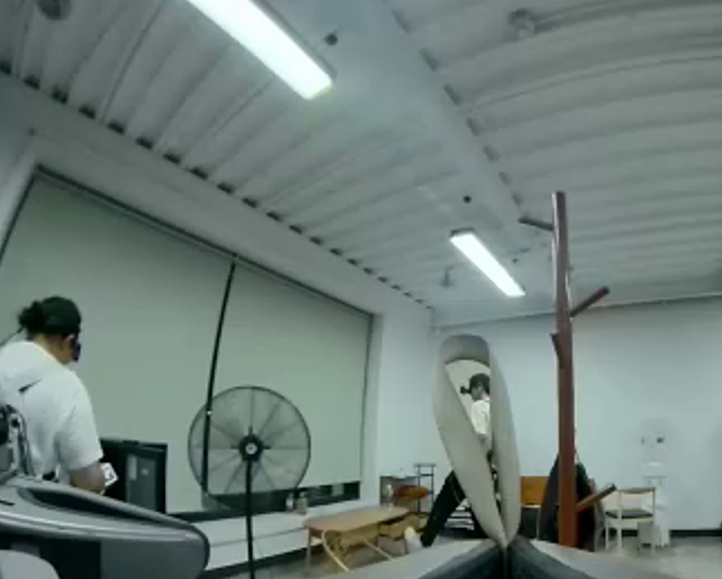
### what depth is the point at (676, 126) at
approx. 6.5 feet

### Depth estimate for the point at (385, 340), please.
approx. 19.0 feet

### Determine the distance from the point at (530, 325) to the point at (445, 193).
approx. 10.9 feet

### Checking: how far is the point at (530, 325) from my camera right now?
approx. 18.2 feet

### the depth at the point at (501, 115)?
approx. 8.5 feet

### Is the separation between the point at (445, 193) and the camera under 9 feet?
nope

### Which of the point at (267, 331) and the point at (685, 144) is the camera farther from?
the point at (267, 331)

